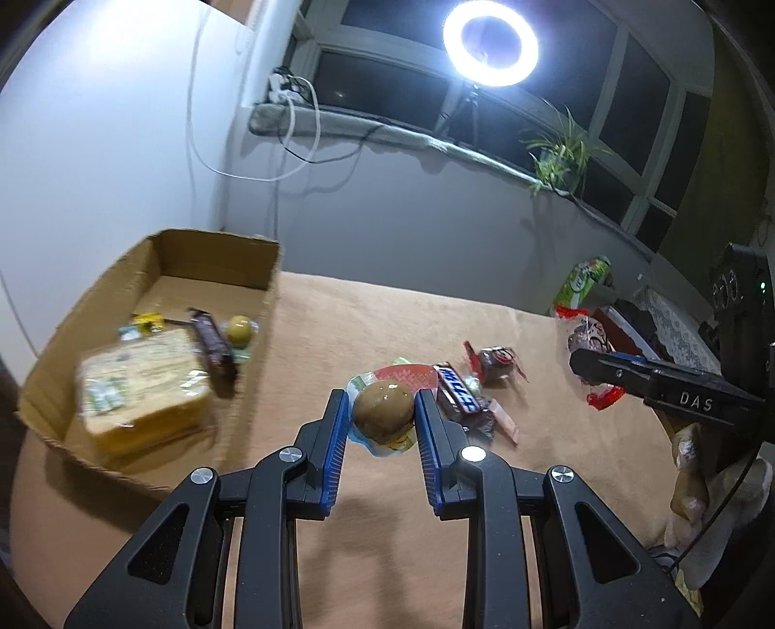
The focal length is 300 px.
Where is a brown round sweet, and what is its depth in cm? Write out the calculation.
Location: (383, 409)
Endpoints: (360, 430), (409, 390)
Span in the image = sqrt((409 - 360)^2 + (430 - 390)^2) = 63 px
Physical span ≈ 2.5 cm
Depth = focal length * physical span / span in the image = 300 * 2.5 / 63 = 11.9 cm
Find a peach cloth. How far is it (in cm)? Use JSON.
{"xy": [380, 564], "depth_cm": 14.4}
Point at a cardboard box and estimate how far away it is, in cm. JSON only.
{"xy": [219, 274], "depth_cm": 30.1}
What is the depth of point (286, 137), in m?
0.56
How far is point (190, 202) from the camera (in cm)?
45.1
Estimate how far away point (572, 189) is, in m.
0.67
